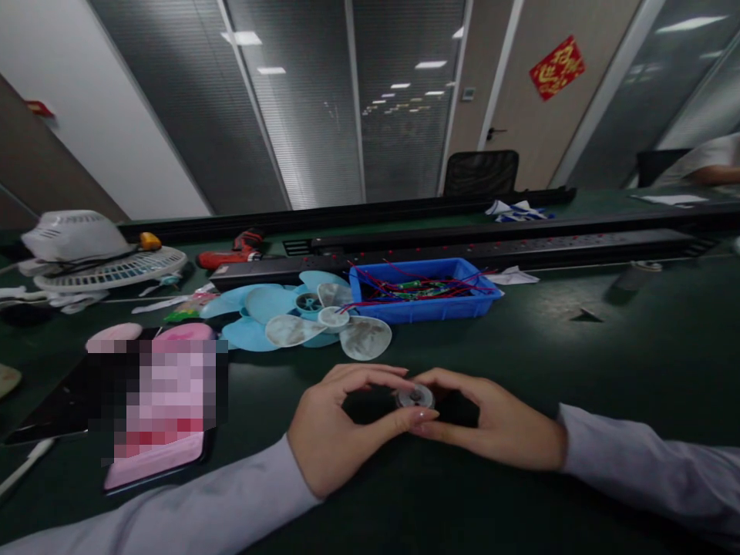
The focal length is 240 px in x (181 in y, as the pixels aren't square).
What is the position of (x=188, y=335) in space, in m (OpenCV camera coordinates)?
(-0.247, 0.105, 0.323)

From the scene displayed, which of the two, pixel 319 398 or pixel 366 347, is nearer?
pixel 319 398

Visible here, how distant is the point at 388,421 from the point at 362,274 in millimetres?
273

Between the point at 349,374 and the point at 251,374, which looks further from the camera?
the point at 251,374

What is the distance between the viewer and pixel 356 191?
8.874 feet

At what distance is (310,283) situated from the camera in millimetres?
384

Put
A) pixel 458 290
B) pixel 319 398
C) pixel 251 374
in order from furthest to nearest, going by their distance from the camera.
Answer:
pixel 458 290 > pixel 251 374 > pixel 319 398

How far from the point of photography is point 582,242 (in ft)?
1.556

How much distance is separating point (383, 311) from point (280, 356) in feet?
0.510

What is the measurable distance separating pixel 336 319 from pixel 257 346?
0.346 ft

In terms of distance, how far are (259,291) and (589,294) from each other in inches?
20.90

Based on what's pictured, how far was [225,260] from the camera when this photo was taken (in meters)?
0.489

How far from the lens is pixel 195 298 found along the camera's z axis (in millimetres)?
428

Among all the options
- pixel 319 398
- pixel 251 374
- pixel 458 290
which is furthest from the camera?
pixel 458 290

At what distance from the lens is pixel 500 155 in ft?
5.257

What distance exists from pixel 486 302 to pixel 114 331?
1.711 feet

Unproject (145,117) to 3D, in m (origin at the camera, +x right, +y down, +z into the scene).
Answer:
(-1.878, -1.776, 2.033)

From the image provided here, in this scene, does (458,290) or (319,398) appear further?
(458,290)

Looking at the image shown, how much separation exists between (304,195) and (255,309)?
2791 mm

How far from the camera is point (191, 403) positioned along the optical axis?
0.245 m

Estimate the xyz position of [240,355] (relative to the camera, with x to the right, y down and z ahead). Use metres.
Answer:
(-0.168, 0.135, 0.310)

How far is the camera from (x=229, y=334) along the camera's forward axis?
311mm

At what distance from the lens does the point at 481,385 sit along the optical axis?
20.7cm
